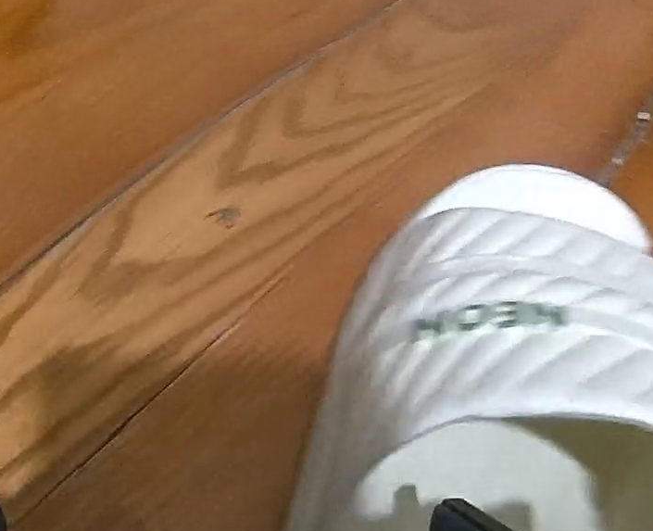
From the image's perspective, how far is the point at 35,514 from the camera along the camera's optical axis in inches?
7.54

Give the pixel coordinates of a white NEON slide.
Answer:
[510,365]

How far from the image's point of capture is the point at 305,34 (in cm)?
33.3

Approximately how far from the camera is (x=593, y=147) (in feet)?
1.06

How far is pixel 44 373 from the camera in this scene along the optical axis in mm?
218

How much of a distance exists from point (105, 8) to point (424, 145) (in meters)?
0.17

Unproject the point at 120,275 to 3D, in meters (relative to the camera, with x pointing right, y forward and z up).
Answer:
(-0.074, 0.243, -0.003)

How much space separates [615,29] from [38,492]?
40.6cm

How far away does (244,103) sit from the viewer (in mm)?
300

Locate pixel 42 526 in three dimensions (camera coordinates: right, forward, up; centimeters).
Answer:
(-8.7, 19.0, -8.1)

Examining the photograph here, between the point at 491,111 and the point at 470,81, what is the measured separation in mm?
22

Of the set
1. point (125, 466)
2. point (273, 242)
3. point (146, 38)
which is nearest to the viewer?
point (125, 466)

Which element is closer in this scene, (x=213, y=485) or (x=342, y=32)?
(x=213, y=485)

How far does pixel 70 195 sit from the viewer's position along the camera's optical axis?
0.852ft

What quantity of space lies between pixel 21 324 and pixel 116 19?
0.574 ft

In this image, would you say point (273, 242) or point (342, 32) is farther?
point (342, 32)

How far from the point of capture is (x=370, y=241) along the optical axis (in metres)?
0.27

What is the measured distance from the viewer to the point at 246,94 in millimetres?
303
